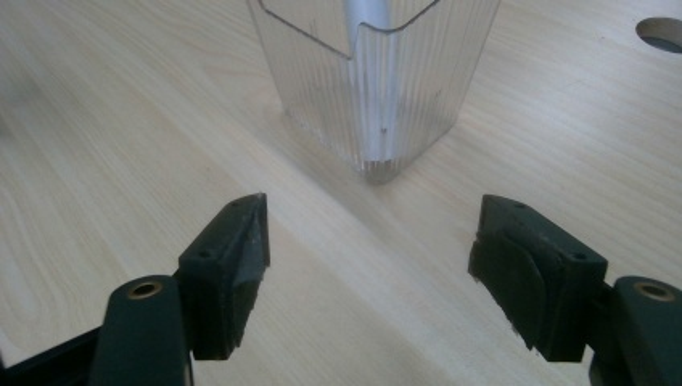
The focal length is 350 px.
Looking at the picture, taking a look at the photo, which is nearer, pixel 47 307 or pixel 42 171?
pixel 47 307

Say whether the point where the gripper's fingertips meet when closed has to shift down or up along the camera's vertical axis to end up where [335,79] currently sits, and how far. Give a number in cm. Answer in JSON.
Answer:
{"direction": "up", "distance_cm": 6.3}

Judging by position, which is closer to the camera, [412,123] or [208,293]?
[208,293]

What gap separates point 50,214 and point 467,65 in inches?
10.61

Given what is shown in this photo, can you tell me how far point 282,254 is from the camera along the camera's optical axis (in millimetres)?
196

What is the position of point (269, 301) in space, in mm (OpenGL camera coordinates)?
(-37, -56, -183)

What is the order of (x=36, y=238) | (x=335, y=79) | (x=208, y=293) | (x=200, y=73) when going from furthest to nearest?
(x=200, y=73)
(x=36, y=238)
(x=335, y=79)
(x=208, y=293)

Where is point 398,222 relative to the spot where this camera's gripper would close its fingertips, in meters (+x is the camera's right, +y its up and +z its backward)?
(0.025, -0.008, -0.089)

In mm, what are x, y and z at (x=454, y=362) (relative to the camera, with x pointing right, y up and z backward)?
(53, -78, -161)

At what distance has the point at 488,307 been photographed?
6.82 inches

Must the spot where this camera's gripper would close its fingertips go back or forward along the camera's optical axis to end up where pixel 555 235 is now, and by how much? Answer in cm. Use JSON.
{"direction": "back", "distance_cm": 3.7}

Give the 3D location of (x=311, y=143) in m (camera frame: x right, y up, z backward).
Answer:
(-0.019, 0.034, -0.236)

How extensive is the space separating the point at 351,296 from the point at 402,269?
3.1 centimetres

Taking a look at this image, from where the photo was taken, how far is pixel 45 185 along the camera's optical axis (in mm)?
234

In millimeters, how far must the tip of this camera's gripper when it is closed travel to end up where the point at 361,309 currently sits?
82

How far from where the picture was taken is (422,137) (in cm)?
20.7

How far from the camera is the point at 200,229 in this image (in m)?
0.21

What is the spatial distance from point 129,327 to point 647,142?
289 mm

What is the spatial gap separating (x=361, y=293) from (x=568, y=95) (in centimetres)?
20.6

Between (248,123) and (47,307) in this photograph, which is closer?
(47,307)

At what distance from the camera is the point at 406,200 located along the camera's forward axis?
0.686 ft

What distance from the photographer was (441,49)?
15.6cm

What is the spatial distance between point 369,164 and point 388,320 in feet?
0.28

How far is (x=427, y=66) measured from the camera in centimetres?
15.5

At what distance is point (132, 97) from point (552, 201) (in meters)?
0.31

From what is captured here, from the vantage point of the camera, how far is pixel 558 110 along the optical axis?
24.0cm

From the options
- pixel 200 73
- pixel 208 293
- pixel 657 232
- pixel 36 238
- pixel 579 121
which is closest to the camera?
pixel 208 293
